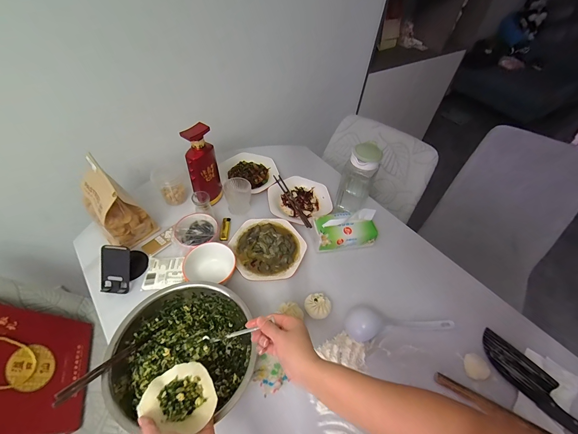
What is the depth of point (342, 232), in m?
0.738
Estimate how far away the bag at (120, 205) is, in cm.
70.1
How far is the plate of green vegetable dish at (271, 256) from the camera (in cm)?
75.6
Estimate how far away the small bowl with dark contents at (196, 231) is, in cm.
75.0
